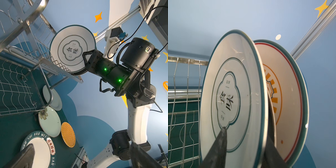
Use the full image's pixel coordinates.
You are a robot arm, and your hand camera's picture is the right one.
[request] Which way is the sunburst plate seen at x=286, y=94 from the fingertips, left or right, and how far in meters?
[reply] 0.063 m to the right
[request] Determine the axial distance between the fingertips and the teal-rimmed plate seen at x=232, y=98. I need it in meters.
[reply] about 0.062 m
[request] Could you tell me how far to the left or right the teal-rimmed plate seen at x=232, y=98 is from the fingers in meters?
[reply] 0.012 m to the left
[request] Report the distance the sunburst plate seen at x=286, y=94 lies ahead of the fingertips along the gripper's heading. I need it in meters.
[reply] about 0.043 m
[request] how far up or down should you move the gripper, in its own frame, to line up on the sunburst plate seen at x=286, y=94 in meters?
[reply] 0.013 m up
